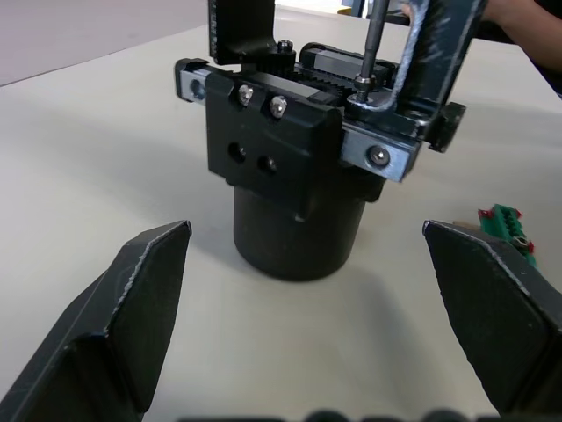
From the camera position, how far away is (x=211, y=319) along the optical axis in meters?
0.109

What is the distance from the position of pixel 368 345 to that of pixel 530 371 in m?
0.051

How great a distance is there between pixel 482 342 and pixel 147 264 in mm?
73

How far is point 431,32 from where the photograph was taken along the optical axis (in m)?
0.070

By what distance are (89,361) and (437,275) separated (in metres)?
0.083

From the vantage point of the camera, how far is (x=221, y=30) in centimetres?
9.6

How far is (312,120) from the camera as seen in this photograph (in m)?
0.075

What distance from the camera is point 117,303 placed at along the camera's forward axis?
0.060m

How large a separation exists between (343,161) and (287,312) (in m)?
0.055

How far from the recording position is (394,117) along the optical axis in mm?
79

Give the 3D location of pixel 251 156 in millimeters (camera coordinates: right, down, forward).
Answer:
(-7, -13, 89)

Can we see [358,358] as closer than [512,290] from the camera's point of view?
No

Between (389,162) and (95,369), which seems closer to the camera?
(95,369)

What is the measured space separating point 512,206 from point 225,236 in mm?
149

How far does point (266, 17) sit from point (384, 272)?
9.7 cm

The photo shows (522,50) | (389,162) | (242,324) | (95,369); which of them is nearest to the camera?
(95,369)

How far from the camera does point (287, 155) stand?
0.082 metres

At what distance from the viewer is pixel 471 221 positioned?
0.545 ft

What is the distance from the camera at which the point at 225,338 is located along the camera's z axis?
0.344 ft

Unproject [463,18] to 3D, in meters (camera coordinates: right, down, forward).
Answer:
(0.035, -0.036, 0.066)

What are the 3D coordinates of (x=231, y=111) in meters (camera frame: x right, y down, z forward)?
(-0.012, -0.024, 0.086)

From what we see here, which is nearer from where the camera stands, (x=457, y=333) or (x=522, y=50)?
(x=457, y=333)

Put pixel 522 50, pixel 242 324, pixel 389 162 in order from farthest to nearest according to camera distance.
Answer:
pixel 522 50 > pixel 242 324 > pixel 389 162
